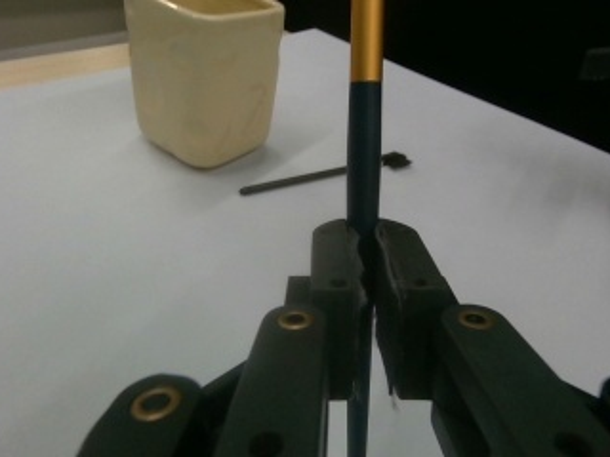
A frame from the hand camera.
In this photo, does the point at <187, 267> lie less than 30 centimeters from the point the shot was taken from?
[1] No
[2] Yes
Answer: 2
Give the depth of the point at <408, 185> relative to the camera.
[1] 18 centimeters
[2] 35 centimeters
Answer: 2
Work out which of the point at <540, 157> and the point at <44, 103> is closer to the camera.
[1] the point at <44, 103>
[2] the point at <540, 157>
Answer: 1
What's the depth of the point at <494, 269> in this frame?
[1] 28 centimeters
[2] 44 centimeters
Answer: 1
Straight-line distance, the point at <408, 185> to the point at <187, 267>?
[1] 20 centimeters
[2] 30 centimeters
[3] 13 centimeters
Answer: 1
